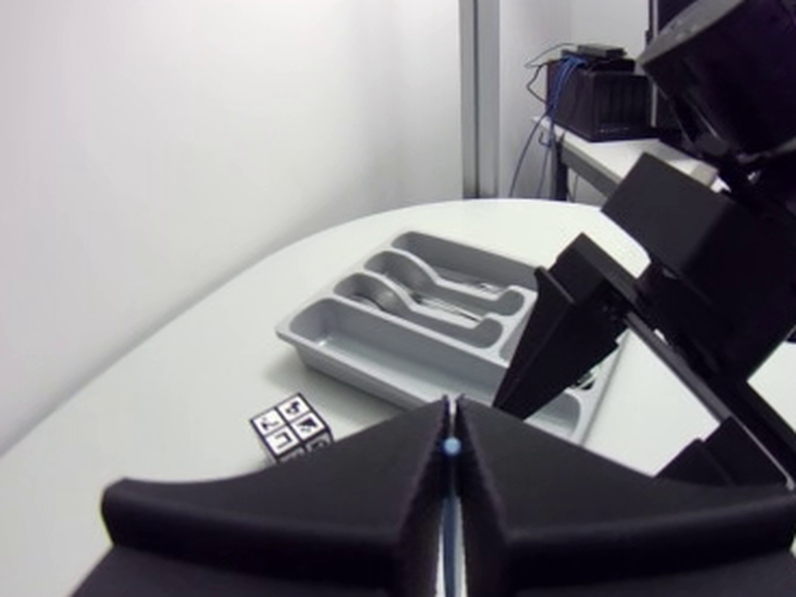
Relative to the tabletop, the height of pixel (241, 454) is 0 mm.
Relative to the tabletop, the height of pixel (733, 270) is 330 mm.
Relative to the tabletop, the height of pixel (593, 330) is 262 mm.
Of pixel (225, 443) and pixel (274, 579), pixel (274, 579) is higher.
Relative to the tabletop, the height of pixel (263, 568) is 355 mm.
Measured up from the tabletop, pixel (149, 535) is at 357 mm.
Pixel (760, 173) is 341 mm above the tabletop.
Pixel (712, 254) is 336 mm above the tabletop.
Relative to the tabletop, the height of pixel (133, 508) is 360 mm.
